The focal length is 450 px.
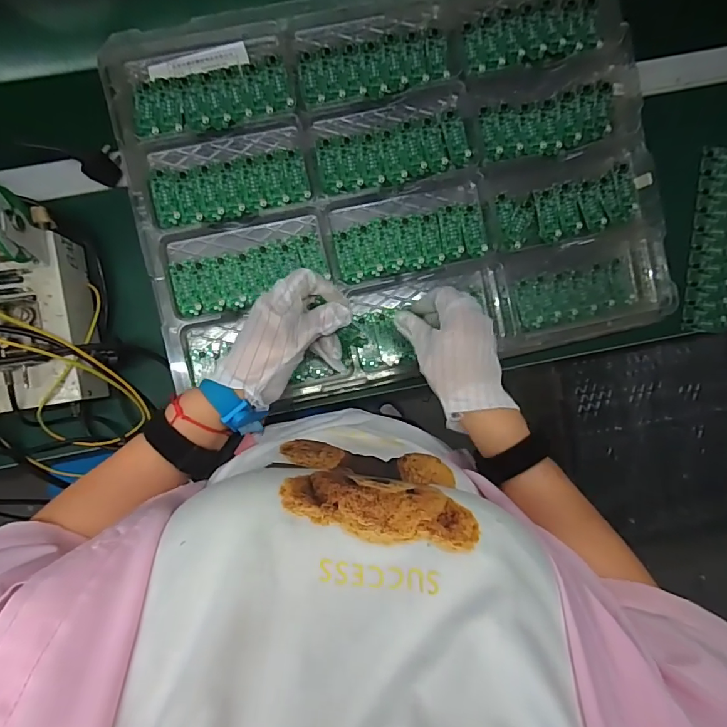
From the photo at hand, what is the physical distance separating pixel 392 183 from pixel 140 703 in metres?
0.487

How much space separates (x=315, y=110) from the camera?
19.39 inches

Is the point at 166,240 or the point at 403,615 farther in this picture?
the point at 166,240

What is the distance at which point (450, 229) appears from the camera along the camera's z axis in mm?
508

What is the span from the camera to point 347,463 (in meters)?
0.308

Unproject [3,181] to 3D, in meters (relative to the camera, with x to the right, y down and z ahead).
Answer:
(-0.415, -0.209, 0.509)

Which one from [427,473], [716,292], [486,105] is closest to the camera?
[427,473]

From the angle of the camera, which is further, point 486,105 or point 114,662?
point 486,105

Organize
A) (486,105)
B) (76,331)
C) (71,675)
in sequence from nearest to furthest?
(71,675) → (76,331) → (486,105)

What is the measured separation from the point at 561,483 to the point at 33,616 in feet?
1.166

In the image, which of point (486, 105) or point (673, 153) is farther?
point (673, 153)

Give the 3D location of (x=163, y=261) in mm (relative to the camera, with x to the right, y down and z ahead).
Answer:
(-213, -108, 475)

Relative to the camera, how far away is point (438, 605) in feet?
0.616

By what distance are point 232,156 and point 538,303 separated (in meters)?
0.378

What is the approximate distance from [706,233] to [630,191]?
0.520 feet

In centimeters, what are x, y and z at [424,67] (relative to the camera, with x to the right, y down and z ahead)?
(6.5, -31.9, 50.9)

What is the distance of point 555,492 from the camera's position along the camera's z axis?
1.211ft

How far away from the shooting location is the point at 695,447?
86.5cm

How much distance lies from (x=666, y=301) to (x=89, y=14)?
0.906 m

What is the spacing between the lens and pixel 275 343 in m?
0.346

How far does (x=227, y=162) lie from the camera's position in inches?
19.16

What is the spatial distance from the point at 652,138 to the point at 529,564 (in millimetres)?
1024

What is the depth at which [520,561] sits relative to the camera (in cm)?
21.3
